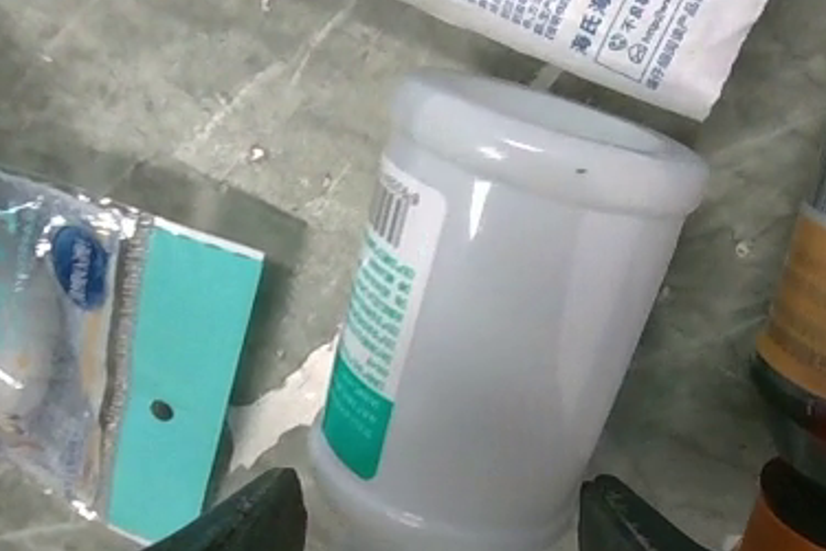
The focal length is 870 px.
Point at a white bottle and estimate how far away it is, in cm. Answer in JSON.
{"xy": [528, 218], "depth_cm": 10.7}
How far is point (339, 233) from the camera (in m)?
0.16
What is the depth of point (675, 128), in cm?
14.0
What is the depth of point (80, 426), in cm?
17.5
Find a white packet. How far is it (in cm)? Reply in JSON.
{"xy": [88, 354], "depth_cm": 16.4}
